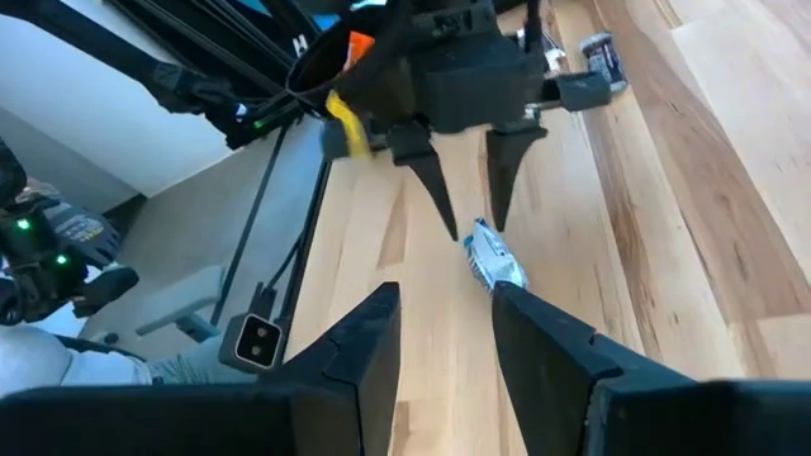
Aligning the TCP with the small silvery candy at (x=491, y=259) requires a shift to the right.
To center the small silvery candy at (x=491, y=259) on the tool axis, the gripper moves 4.9 centimeters right and 7.9 centimeters down.
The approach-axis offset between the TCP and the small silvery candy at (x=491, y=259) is 19.6 centimeters.
